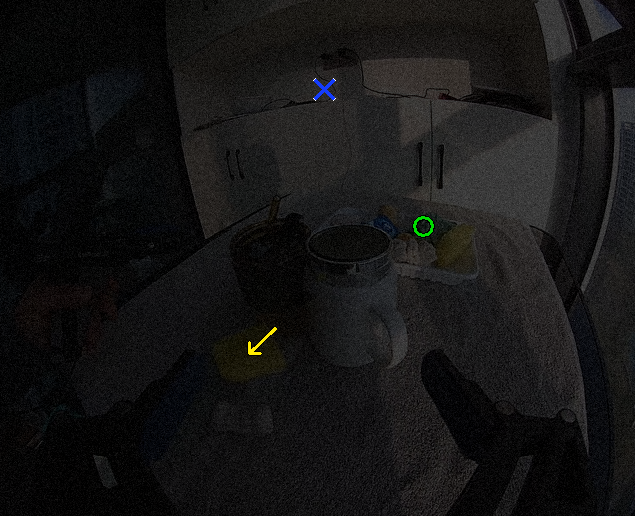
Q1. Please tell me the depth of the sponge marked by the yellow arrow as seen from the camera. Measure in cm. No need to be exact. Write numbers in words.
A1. twenty-four centimetres

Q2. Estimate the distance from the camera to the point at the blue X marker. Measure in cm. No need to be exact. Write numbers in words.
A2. one hundred eight centimetres

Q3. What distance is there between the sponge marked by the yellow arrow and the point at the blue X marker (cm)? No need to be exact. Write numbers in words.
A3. one hundred twenty-four centimetres

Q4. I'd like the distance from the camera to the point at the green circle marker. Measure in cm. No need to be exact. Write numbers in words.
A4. forty-one centimetres

